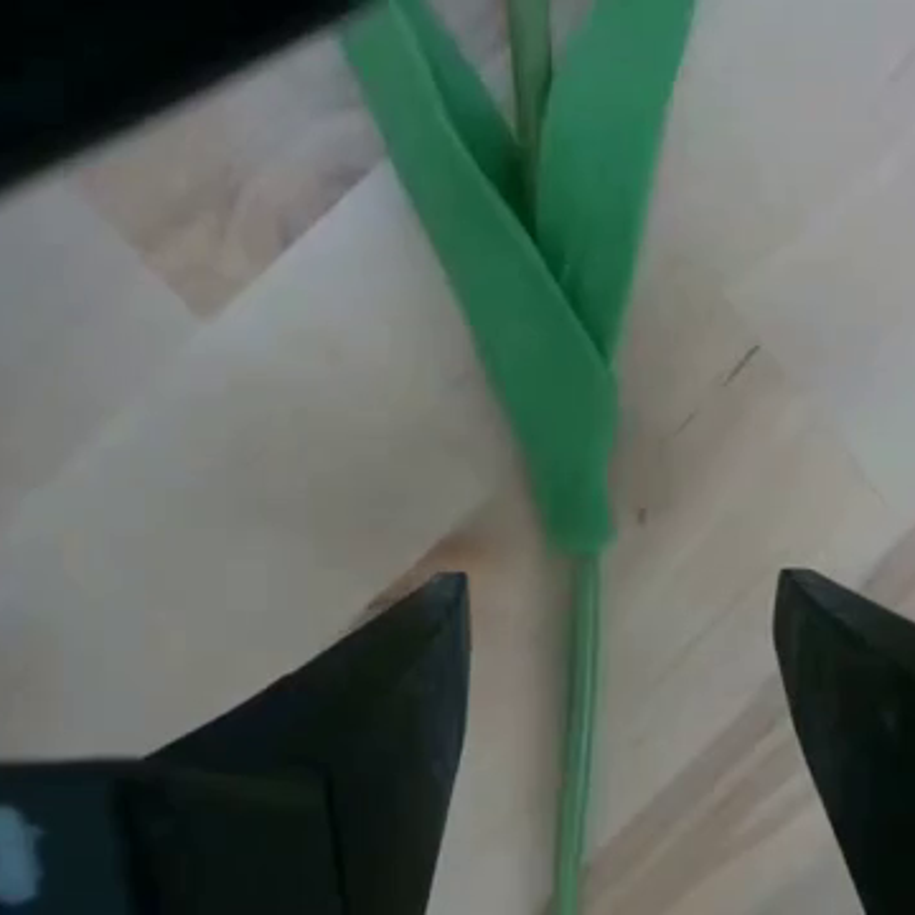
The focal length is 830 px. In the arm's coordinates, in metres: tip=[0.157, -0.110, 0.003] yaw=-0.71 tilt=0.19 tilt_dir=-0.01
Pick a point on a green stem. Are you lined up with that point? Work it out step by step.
Green stem: pixel (588, 568)
Where the gripper would land: (609, 569)
Gap right in the image ~ -0.003 m
Gap up in the image ~ 0.001 m
Image right, in the arm's axes = (cos(yaw), sin(yaw)) = (cos(-0.71), sin(-0.71)) = (0.758, -0.652)
Image up, in the arm's axes = (-sin(yaw), cos(yaw)) = (0.652, 0.758)
Move = gap right * image right + gap up * image up = -0.003 * (0.758, -0.652) + 0.001 * (0.652, 0.758) = (-0.002, 0.003) m
Target = tip + move = (0.157, -0.110) + (-0.002, 0.003) = (0.155, -0.107) m
Distance to move = sqrt((-0.002)**2 + 0.003**2) = 0.004 m
Lined up (within 0.02 m)? 0.004 < 0.02, so yes
